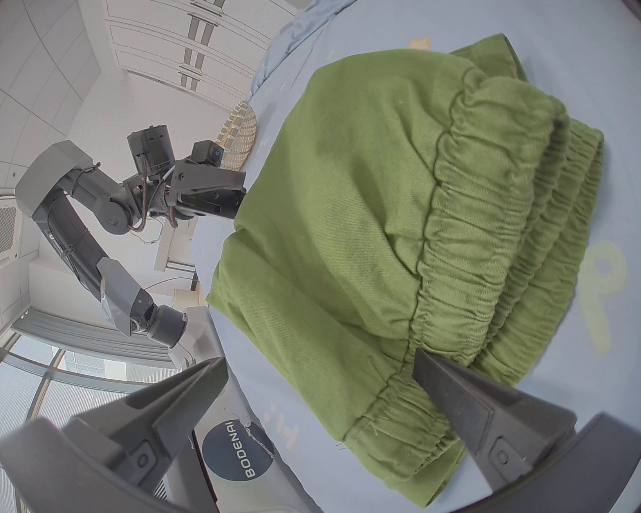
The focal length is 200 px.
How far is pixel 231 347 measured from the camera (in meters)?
0.28

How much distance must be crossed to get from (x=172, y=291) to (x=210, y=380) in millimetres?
3912

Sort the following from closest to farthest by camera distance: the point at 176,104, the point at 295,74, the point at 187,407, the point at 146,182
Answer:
the point at 187,407 < the point at 146,182 < the point at 295,74 < the point at 176,104

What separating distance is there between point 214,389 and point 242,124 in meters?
0.52

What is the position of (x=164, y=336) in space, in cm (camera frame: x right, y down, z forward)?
(-32.6, 16.7, 34.0)

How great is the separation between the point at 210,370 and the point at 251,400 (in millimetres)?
188

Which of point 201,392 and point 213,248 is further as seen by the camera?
point 213,248

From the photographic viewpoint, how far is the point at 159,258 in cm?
269.0

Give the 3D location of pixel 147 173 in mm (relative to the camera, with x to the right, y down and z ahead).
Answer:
(-216, -106, 195)

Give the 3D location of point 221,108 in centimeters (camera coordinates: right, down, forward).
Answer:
(-122.0, -184.5, 201.9)

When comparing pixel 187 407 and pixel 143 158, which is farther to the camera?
pixel 143 158

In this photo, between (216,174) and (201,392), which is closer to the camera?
(201,392)

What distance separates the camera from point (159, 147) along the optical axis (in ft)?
0.64

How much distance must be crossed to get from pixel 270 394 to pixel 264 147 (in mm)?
416

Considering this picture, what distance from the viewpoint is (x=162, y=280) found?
285.5 centimetres

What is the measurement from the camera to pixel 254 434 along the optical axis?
17.1cm

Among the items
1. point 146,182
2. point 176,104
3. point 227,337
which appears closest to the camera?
point 146,182

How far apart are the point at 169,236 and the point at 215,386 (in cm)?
355.7

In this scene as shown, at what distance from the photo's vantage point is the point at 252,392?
8.24 inches

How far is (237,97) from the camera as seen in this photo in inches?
66.50

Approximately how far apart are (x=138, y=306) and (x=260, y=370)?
0.966ft

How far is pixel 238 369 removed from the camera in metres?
0.25

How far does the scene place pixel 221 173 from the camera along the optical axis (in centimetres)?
15.9
